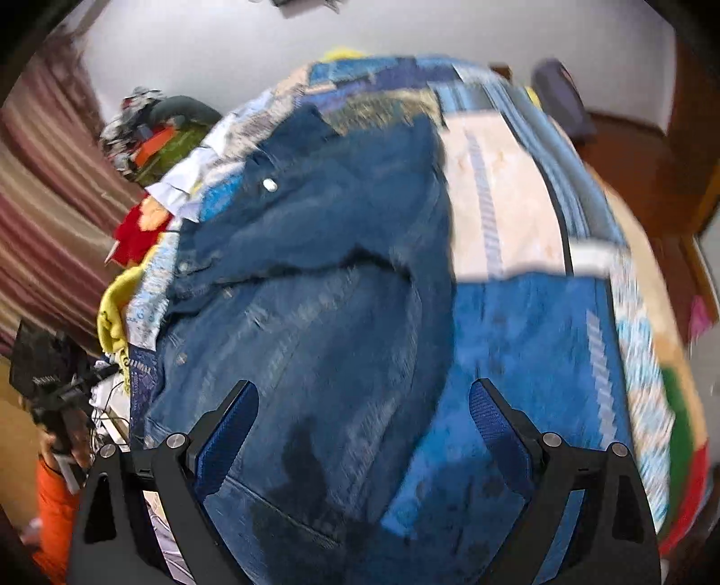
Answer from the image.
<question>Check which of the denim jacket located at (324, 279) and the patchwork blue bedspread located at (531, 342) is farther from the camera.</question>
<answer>the denim jacket</answer>
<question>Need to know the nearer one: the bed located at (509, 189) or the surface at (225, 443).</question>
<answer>the surface at (225, 443)</answer>
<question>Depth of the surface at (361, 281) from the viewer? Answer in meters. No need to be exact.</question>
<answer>0.21 m</answer>
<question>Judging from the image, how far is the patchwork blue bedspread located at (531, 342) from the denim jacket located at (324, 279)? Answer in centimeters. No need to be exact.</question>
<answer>17 cm</answer>
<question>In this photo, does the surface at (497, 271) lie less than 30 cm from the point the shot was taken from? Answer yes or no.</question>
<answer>yes</answer>
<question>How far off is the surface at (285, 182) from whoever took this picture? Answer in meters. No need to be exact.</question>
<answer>0.37 m</answer>
